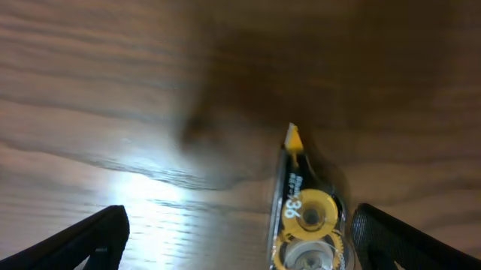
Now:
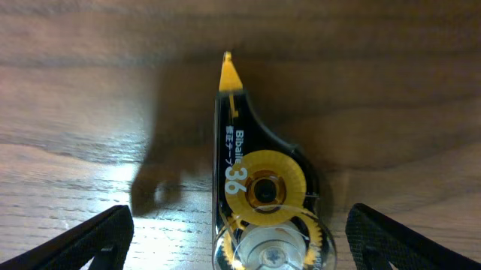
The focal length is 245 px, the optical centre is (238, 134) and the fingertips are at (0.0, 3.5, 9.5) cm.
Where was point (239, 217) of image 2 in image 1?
[288, 233]
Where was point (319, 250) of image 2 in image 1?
[342, 258]
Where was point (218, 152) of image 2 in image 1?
[282, 189]
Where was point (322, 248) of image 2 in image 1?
[345, 258]
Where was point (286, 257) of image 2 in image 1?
[320, 263]
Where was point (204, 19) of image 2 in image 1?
[277, 99]
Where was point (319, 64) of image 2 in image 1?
[348, 132]
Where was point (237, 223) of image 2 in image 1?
[285, 237]
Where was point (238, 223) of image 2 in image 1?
[286, 237]
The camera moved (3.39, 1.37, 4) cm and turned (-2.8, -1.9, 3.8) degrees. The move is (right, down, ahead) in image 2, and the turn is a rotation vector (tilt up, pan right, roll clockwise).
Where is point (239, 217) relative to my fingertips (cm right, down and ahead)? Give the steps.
Match in image 1: (288, 233)
Lens distortion: small
Without the rotation = (288, 233) rotated by (2.8, 1.9, -3.8) degrees = (302, 216)
Parallax in x = 302 − 239 = 63 px
Pixels from centre = 302 − 238 = 64 px
Depth = (focal length × move right − pixels from centre × move ahead) / parallax = (245 × 3.39 − 64 × 4) / 63 = (830.55 − 256) / 63 = 574.55 / 63 = 9.1 cm
Right of the camera = (x − centre x) × depth / focal length = (239 − 238) × 9.1 / 245 = 0.0 cm
Down from the camera = (y − centre y) × depth / focal length = (217 − 134) × 9.1 / 245 = 3.1 cm
From the fingertips = (right, down, depth) − fingertips = (0.0, 3.1, 9.1) − (0.0, 3.5, 9.5) = (0.0, -0.4, -0.4) cm
Between the fingers? yes
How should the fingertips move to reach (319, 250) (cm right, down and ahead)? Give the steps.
Match in image 1: (342, 258)
Lens distortion: small
Without the rotation = (342, 258) rotated by (2.8, 1.9, -3.8) degrees = (357, 238)
Parallax in x = 357 − 319 = 38 px
Pixels from centre = 357 − 238 = 119 px
Depth = (focal length × move right − pixels from centre × move ahead) / parallax = (245 × 3.39 − 119 × 4) / 38 = (830.55 − 476) / 38 = 354.55 / 38 = 9.3 cm
Right of the camera = (x − centre x) × depth / focal length = (319 − 238) × 9.3 / 245 = 3.1 cm
Down from the camera = (y − centre y) × depth / focal length = (250 − 134) × 9.3 / 245 = 4.4 cm
From the fingertips = (right, down, depth) − fingertips = (3.1, 4.4, 9.3) − (0.0, 3.5, 9.5) = (3.1, 0.9, -0.2) cm
Between the fingers? maybe
